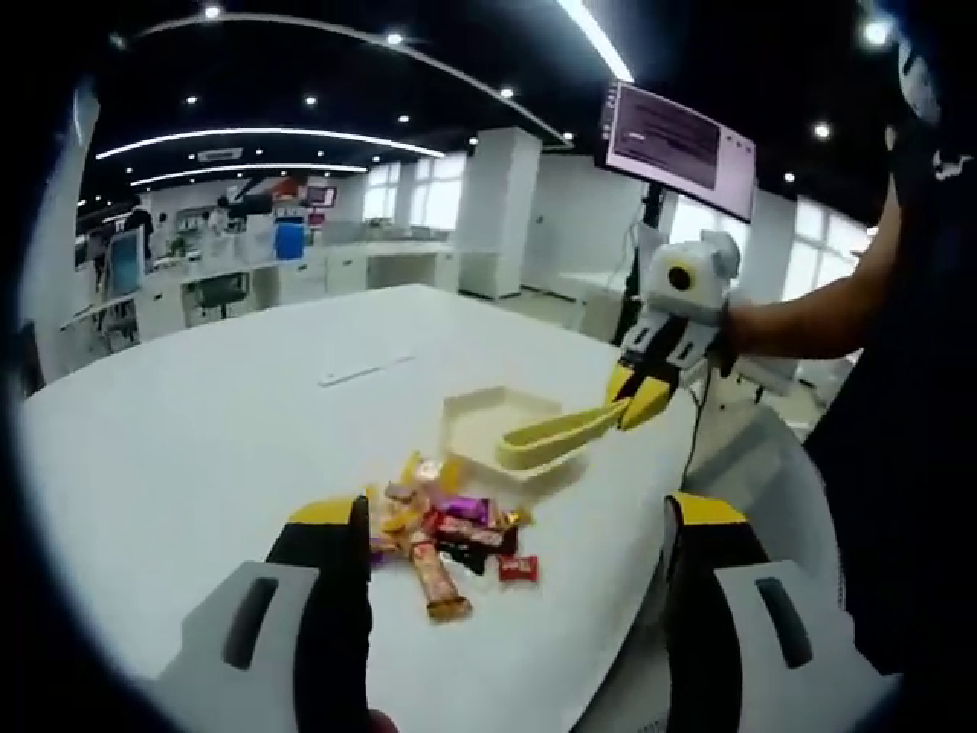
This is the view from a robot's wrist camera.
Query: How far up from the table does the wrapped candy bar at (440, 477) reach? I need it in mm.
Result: 29
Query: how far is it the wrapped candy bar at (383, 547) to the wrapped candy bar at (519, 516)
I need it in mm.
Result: 150
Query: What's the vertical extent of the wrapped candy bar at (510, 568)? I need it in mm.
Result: 16
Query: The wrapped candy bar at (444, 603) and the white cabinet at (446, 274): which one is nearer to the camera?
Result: wrapped candy bar
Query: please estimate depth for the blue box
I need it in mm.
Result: 1865
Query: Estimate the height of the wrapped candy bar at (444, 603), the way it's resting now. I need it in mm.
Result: 16
